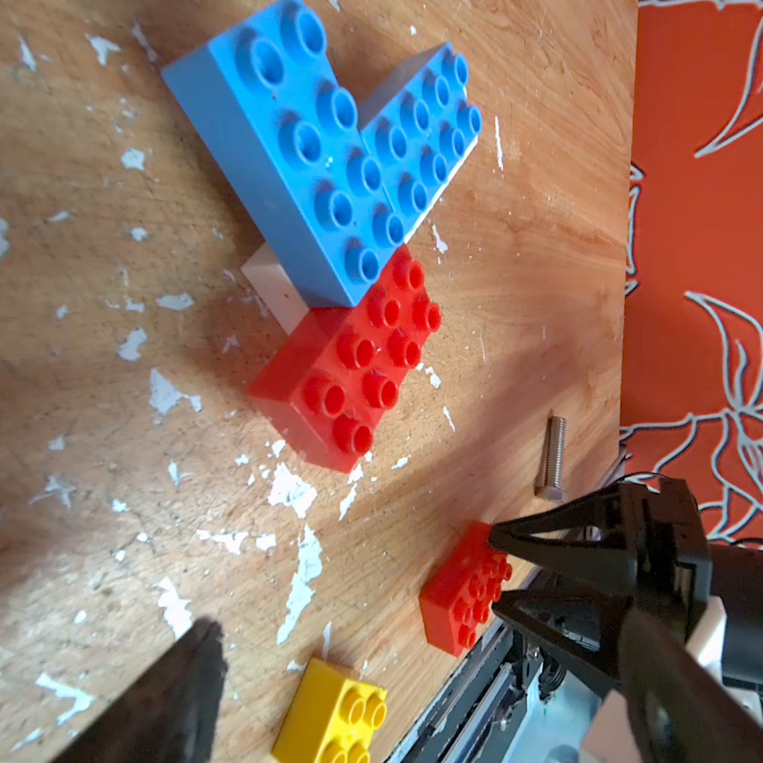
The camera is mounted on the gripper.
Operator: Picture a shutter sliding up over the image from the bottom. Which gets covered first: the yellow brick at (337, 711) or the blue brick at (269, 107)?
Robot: The yellow brick.
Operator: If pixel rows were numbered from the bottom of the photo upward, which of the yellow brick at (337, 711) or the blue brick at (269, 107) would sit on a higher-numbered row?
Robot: The blue brick.
